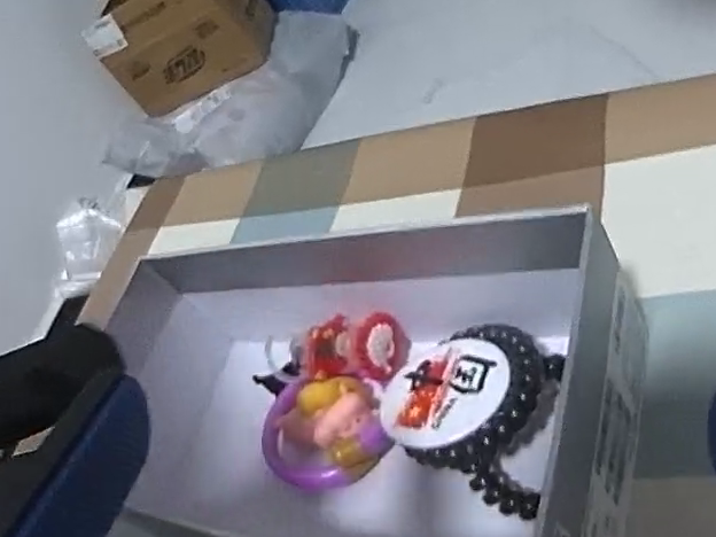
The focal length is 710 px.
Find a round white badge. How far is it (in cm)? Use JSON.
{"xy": [448, 392], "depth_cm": 19.9}
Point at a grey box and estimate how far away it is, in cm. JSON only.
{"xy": [199, 320], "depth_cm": 27.5}
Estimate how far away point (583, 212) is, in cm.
17.3
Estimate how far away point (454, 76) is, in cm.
109.9
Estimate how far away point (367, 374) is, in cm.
22.9
